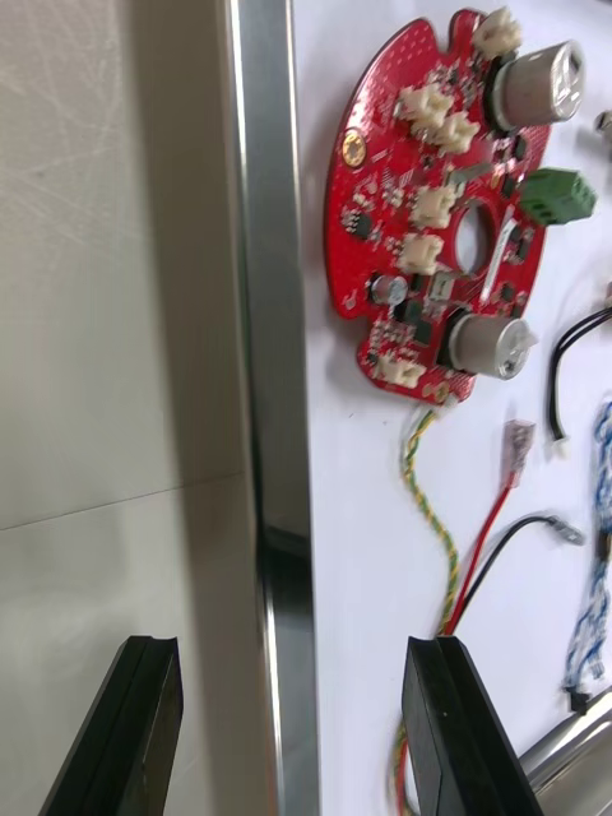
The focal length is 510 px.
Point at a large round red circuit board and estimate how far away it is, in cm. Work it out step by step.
Pixel: (366, 219)
Edges: (426, 400), (443, 51)
Apparent span = sqrt((443 - 426)^2 + (400 - 51)^2) = 349 px
True span: about 8.1 cm
Distance from the camera = focal length * true span / apparent span = 510 * 8.1 / 349 = 11.8 cm
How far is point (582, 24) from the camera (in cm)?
15.3
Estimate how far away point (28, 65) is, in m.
0.09
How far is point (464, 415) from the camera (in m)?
0.16
